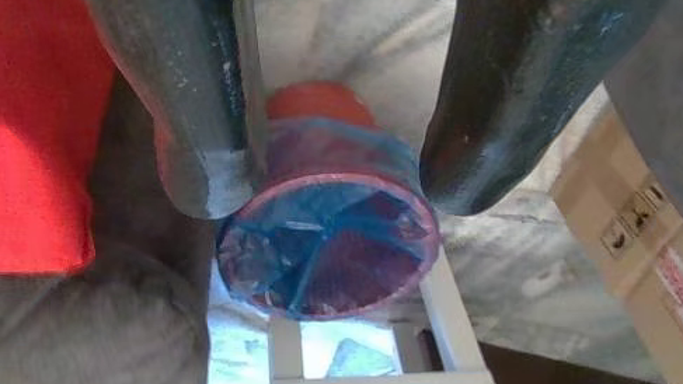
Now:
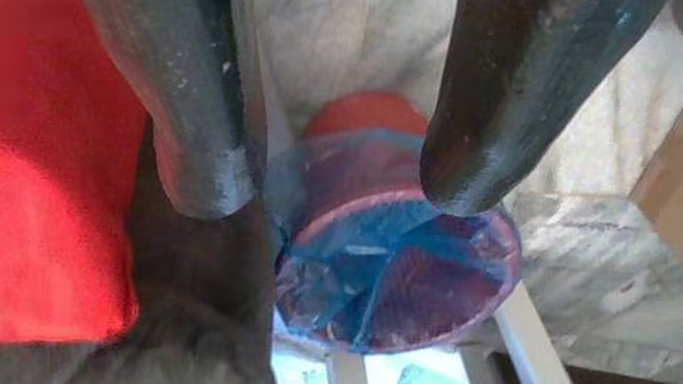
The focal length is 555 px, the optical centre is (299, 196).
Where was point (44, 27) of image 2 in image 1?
[25, 15]
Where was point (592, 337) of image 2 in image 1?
[512, 319]
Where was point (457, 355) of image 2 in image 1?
[390, 331]
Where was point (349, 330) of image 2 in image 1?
[286, 297]
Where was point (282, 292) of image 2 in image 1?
[225, 259]
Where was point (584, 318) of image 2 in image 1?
[505, 302]
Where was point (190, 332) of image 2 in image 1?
[135, 273]
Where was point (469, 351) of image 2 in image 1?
[401, 328]
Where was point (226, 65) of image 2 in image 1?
on the gripper
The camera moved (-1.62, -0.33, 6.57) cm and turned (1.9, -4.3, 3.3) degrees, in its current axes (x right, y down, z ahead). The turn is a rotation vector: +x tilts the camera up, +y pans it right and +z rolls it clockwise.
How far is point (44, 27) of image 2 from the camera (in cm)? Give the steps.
In image 1: (25, 15)
Lens distortion: small
With the camera's turn undone = (25, 15) rotated by (-1.9, 4.3, -3.3) degrees = (68, 55)
Shift in y = 55 - 27 = 28 px
Pixels from centre = 55 - 196 = -141 px
Depth = (focal length × move down - pixels from centre × move ahead) / shift = (555 × (-0.33) - (-141) × 6.57) / 28 = (-183.15 - (-926.37)) / 28 = 743.22 / 28 = 26.5 cm
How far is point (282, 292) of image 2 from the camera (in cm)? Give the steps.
In image 1: (225, 259)
Lens distortion: small
With the camera's turn undone = (225, 259) rotated by (-1.9, 4.3, -3.3) degrees = (271, 280)
Shift in y = 280 - 292 = -12 px
Pixels from centre = 280 - 196 = 84 px
Depth = (focal length × move down - pixels from centre × move ahead) / shift = (555 × (-0.33) - 84 × 6.57) / (-12) = (-183.15 - 551.88) / (-12) = -735.03 / (-12) = 61.3 cm
